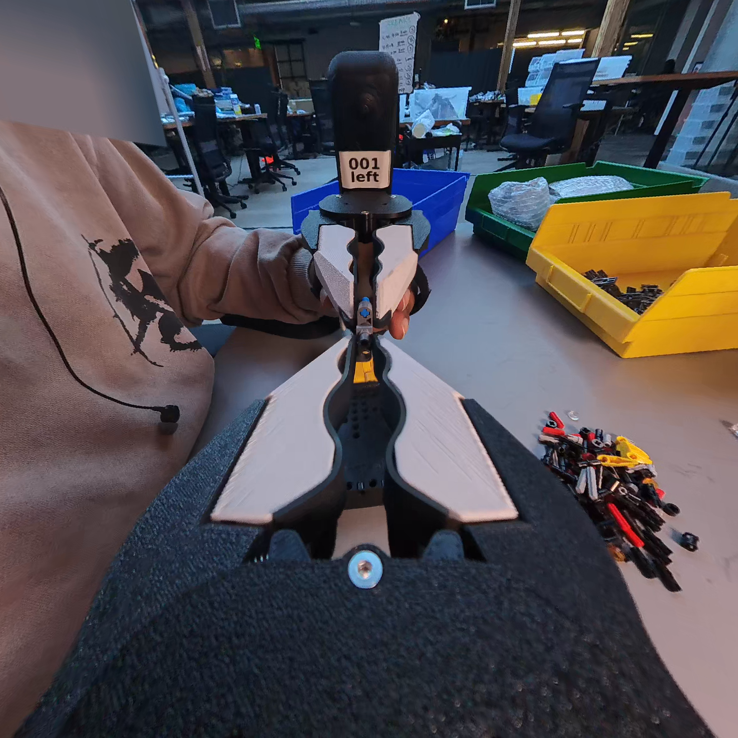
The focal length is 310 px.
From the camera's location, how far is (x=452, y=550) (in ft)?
0.188

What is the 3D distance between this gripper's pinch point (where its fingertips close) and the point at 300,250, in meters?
0.239

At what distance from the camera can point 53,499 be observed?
0.160 m

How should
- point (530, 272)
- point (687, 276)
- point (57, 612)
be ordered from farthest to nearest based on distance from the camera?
point (530, 272), point (687, 276), point (57, 612)

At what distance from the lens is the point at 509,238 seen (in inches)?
20.18

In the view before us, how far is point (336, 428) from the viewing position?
0.346 feet

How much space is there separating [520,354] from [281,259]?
28.0cm

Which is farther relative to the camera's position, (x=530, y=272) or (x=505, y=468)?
(x=530, y=272)

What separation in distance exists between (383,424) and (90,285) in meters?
0.230

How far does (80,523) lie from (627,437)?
0.376 meters

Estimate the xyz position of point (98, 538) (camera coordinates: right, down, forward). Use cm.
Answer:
(-15.2, 9.5, 17.4)

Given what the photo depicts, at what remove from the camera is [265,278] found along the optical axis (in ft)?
1.161

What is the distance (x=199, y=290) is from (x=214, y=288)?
0.058 ft

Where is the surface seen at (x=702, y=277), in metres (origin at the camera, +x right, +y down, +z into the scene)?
(0.272, -0.074, 0.252)

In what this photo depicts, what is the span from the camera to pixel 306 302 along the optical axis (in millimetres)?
349

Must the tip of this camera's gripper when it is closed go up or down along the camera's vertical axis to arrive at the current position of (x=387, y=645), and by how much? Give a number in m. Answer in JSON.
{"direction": "down", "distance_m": 0.053}

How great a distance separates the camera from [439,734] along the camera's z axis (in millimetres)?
37

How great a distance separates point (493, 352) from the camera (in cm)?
34.2

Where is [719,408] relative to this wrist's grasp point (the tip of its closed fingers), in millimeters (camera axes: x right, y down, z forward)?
(305, 49, 117)

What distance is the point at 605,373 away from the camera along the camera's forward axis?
12.14 inches

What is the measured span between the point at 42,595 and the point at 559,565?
221 mm

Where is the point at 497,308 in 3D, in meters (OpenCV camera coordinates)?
(0.172, -0.081, 0.413)

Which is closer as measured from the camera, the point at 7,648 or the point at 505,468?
the point at 505,468

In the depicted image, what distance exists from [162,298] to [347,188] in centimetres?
19.5

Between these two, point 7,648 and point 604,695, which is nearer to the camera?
point 604,695

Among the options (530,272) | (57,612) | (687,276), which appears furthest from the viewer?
(530,272)

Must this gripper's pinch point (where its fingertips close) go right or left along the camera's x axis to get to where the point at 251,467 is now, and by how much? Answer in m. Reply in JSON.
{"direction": "left", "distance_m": 0.028}
